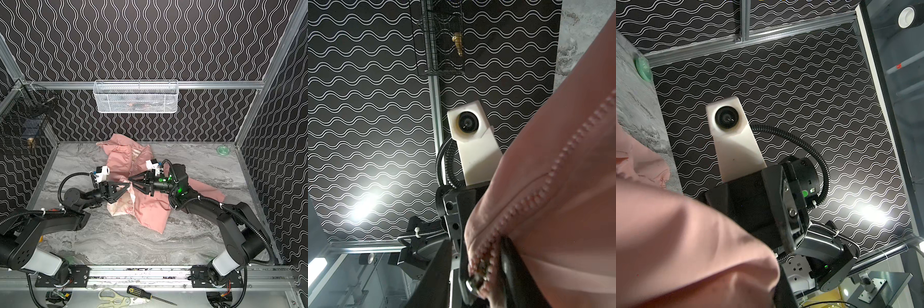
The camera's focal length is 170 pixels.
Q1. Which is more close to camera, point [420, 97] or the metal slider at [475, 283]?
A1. The metal slider at [475, 283] is closer.

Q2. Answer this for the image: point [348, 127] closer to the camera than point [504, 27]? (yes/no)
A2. no

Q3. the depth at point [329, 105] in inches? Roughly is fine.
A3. Close to 25 in.

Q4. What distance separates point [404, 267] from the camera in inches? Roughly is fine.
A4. It's roughly 15 in from the lens.

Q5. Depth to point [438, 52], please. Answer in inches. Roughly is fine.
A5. Looks like 22 in.

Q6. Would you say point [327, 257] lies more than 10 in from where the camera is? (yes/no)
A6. yes

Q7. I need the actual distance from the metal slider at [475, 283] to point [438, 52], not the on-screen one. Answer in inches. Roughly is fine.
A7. 24 in or so.

